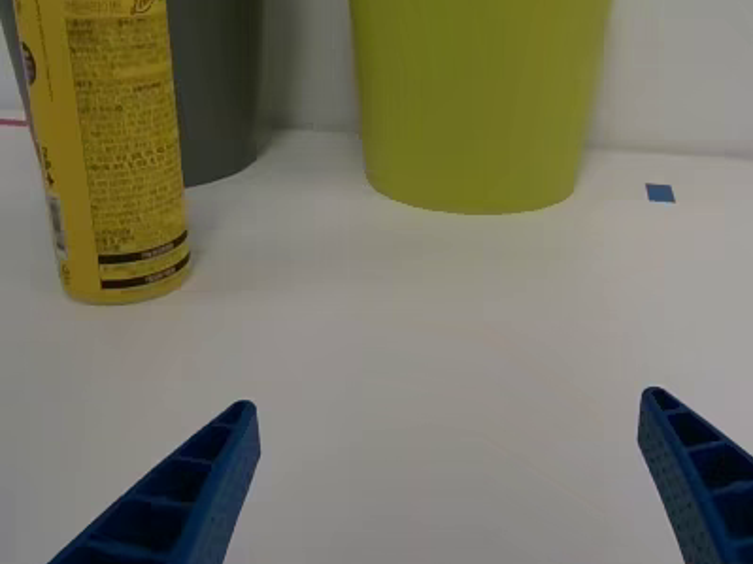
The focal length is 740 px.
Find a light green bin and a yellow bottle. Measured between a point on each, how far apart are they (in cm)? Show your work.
Light green bin: pixel (480, 4), depth ≈ 43.4 cm
Yellow bottle: pixel (93, 21), depth ≈ 31.2 cm
Gap in the image plane ≈ 17.3 cm
Depth gap = 43.4 − 31.2 = 12.2 cm
Straight-line distance = √(gap in the image plane² + depth gap²) = √(17.3² + 12.2²) = 21.2 cm
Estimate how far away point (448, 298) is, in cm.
38.5
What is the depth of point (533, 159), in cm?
48.7
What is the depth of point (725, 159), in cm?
63.1
